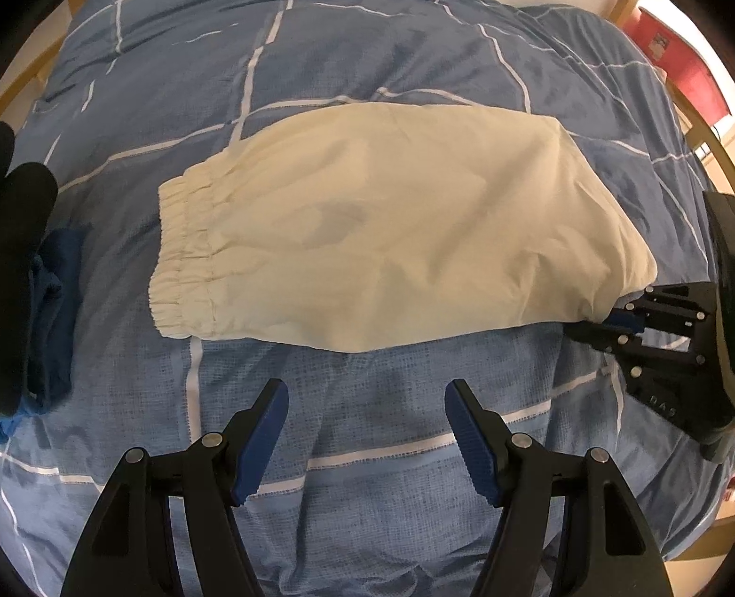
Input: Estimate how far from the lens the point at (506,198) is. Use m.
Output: 0.195 metres
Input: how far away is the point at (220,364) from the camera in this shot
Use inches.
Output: 5.8 inches
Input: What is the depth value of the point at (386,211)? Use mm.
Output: 179 millimetres
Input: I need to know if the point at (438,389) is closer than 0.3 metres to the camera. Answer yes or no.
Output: yes
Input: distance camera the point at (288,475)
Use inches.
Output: 5.1 inches
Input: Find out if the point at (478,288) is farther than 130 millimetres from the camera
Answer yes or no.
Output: yes
